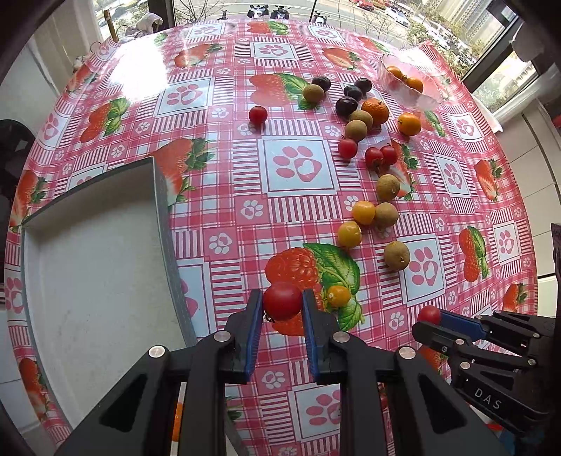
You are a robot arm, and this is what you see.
distance camera the mandarin at <376, 110>
Round it. Spell it out.
Answer:
twenty-one centimetres
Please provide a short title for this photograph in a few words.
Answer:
Robot gripper above scattered small produce
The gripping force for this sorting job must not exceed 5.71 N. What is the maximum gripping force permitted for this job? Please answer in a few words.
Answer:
5.71 N
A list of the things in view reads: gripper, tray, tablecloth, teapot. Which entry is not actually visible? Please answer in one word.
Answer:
Teapot
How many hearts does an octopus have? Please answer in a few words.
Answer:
Three hearts
Report the depth value at the red cherry tomato at <282, 300>. Round it. Spell it out.
Answer:
eleven centimetres
camera to the kumquat at <409, 123> distance pls
Round it. Spell it out.
Answer:
twenty-two centimetres
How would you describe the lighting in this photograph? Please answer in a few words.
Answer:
Bright, with glare at upper left
